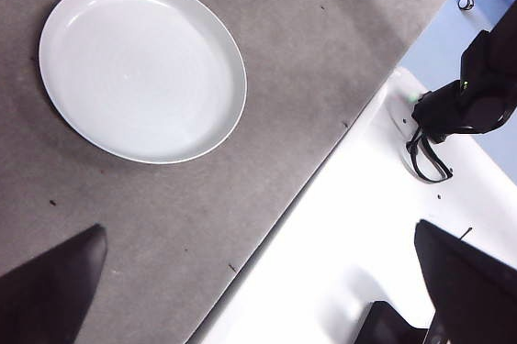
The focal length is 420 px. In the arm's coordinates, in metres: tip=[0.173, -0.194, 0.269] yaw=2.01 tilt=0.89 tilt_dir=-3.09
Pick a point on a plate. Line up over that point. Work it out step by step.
Plate: at (141, 66)
Where the gripper would land: (129, 298)
Gap right in the image ≈ -0.018 m, ignoring height (the point only appears right of the landing spot because of the viewpoint)
Gap up in the image ≈ 0.201 m
Image right, in the arm's axes = (cos(yaw), sin(yaw)) = (cos(2.01), sin(2.01)) = (-0.425, 0.905)
Image up, in the arm's axes = (-sin(yaw), cos(yaw)) = (-0.905, -0.425)
Move = gap right × image right + gap up × image up = -0.018 × (-0.425, 0.905) + 0.201 × (-0.905, -0.425) = (-0.174, -0.102) m
Goal = tip + move = (0.173, -0.194) + (-0.174, -0.102) = (-0.001, -0.296) m
Length of the move = √((-0.174)² + (-0.102)²) = 0.202 m
Lined up before moving (within 0.02 m)? 0.202 ≥ 0.02, so no
